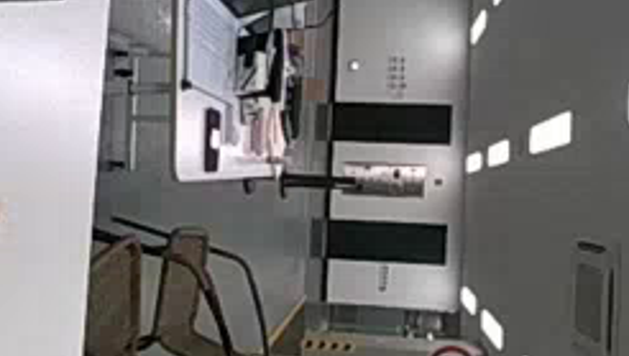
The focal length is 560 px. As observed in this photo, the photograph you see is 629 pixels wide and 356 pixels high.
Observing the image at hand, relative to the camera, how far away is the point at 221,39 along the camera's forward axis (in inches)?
55.78

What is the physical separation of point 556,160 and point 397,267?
4.85 m

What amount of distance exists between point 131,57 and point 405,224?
7.71 meters

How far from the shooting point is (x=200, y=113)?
1296 mm

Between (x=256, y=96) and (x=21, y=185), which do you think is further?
(x=256, y=96)

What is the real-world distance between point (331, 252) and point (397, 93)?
9.655 feet

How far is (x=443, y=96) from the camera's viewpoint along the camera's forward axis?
367.57 inches

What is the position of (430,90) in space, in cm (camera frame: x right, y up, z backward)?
(196.4, 146.8, -935.4)

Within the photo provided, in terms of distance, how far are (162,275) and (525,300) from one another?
4877mm

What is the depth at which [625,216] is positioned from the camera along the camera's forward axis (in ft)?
11.79

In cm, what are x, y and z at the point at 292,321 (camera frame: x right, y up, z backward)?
(-30.4, -201.4, -780.2)

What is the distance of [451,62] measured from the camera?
9314mm

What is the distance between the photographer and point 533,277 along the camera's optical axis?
5549 mm

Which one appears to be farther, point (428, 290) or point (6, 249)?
point (428, 290)

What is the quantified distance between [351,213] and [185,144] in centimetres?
842.3

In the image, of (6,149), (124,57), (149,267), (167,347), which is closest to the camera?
(6,149)

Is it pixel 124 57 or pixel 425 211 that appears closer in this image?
pixel 124 57

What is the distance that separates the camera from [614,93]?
12.647 feet

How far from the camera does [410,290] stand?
31.172ft

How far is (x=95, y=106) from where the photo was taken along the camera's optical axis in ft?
2.09

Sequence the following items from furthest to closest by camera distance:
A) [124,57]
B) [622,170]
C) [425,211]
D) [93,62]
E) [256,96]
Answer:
[425,211]
[622,170]
[124,57]
[256,96]
[93,62]

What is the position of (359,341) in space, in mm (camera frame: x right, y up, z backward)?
(646, -2367, -8003)

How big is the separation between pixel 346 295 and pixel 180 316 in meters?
7.83
